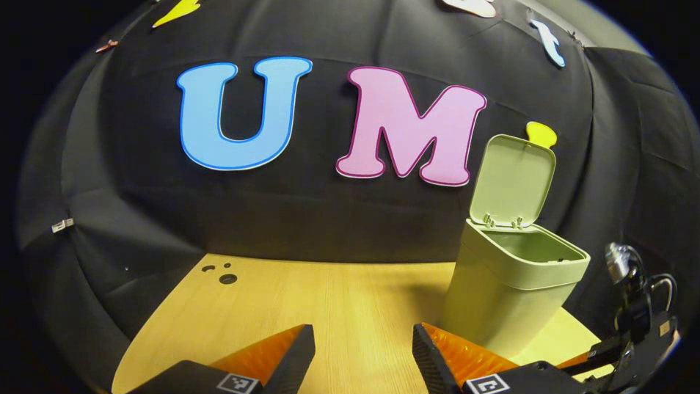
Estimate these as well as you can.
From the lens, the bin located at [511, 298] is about 9.4 inches away.
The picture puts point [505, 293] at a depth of 9.6 inches.
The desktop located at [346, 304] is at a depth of 19.1 inches.
